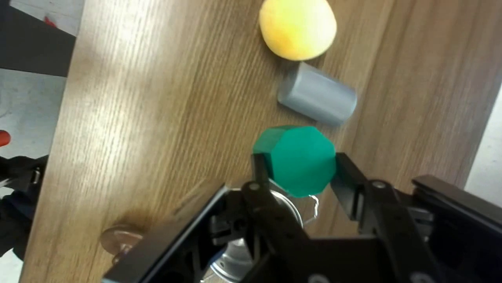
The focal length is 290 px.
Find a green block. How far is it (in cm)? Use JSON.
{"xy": [297, 149], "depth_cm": 16.2}
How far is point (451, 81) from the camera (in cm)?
32.6
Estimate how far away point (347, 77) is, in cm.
30.4
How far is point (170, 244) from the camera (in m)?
0.09
